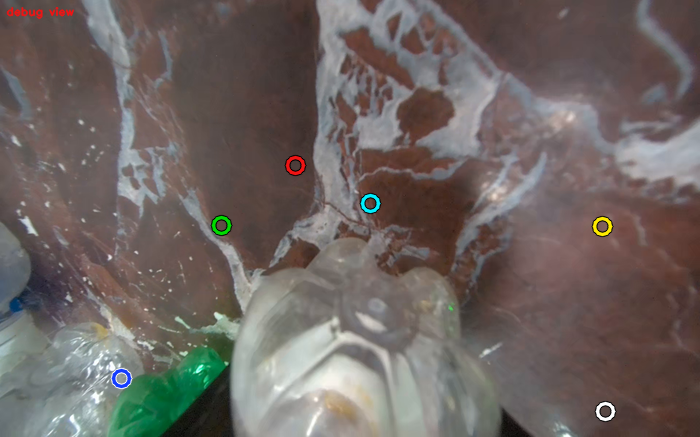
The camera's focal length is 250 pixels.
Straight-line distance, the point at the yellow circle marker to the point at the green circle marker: 0.13 meters.
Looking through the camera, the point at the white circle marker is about 0.09 meters away.
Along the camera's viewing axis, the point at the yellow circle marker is 0.07 meters out.
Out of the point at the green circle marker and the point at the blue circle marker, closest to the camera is the point at the green circle marker.
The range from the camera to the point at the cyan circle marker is 0.08 meters.
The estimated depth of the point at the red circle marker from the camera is 0.08 meters.
